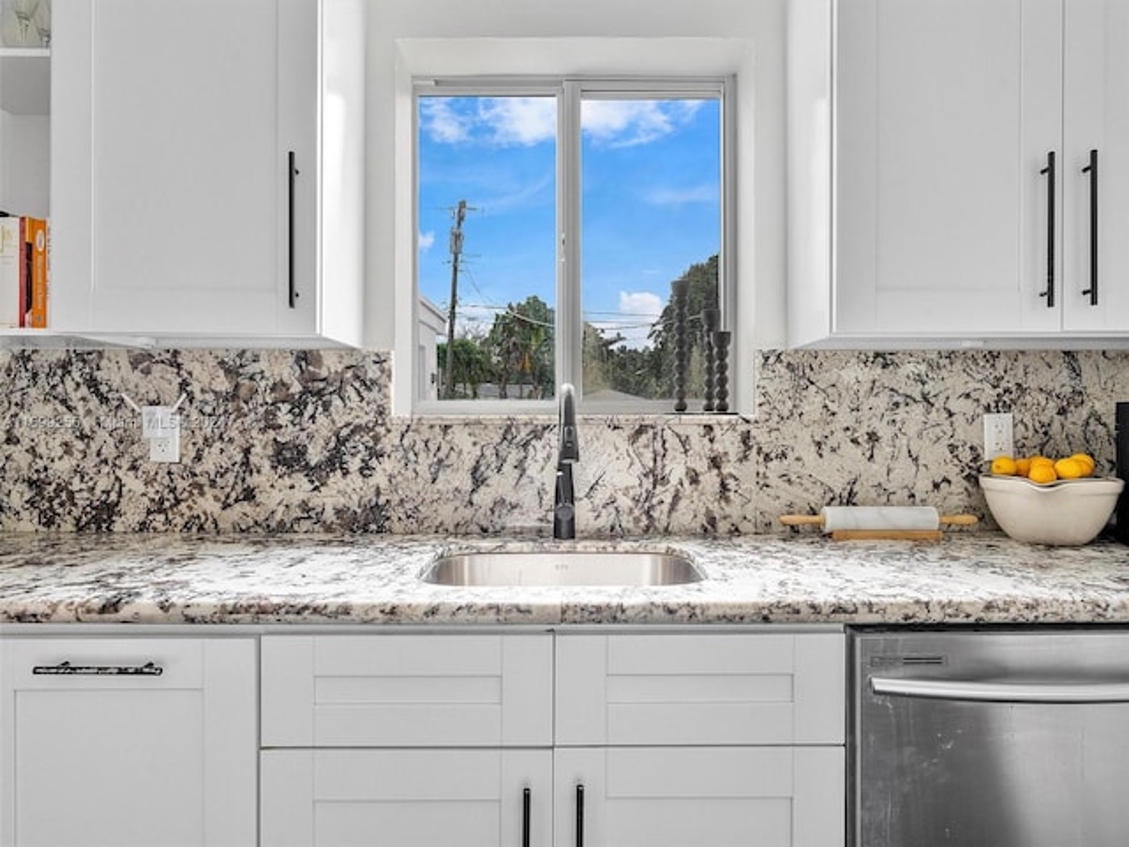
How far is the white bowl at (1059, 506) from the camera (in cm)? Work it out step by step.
Opposite edges: (979, 486), (1122, 489)
Physical span ≈ 33.2 cm
Apparent span = sqrt((1122 - 979)^2 + (489 - 486)^2) = 143 px
Focal length ≈ 770 px
Distance = focal length * physical span / apparent span = 770 * 33.2 / 143 = 178.8 cm
